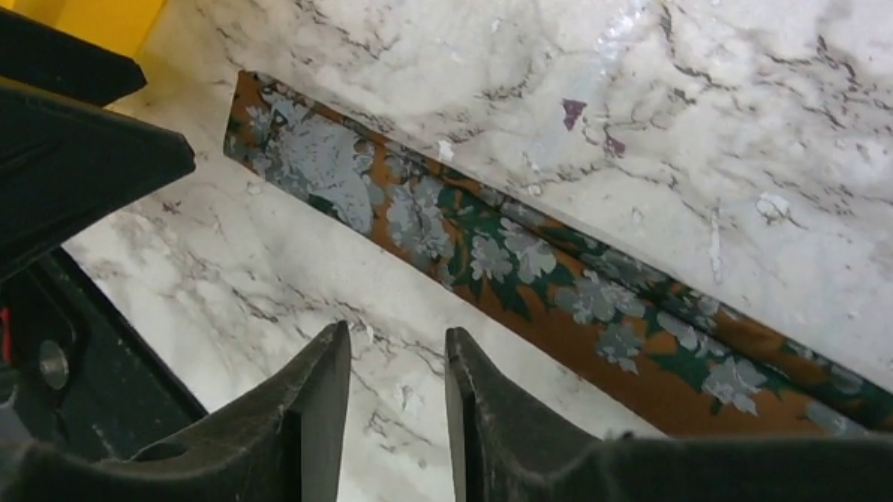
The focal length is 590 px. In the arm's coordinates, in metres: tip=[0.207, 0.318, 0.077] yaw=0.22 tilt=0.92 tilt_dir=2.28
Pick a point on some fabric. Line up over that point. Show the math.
Fabric: at (698, 367)
Where the gripper would land: (479, 311)
Gap right in the picture: about 0.064 m
Gap up in the picture: about -0.010 m
Picture right, in the arm's axes = (cos(yaw), sin(yaw)) = (cos(0.22), sin(0.22)) = (0.976, 0.218)
Picture up, in the arm's axes = (-sin(yaw), cos(yaw)) = (-0.218, 0.976)
Move = gap right * picture right + gap up * picture up = 0.064 * (0.976, 0.218) + (-0.010) * (-0.218, 0.976) = (0.065, 0.004) m
Target = tip + move = (0.207, 0.318) + (0.065, 0.004) = (0.272, 0.322) m
Length of the move = sqrt(0.065^2 + 0.004^2) = 0.065 m
Lined up already (within 0.02 m)? 0.065 >= 0.02, so no
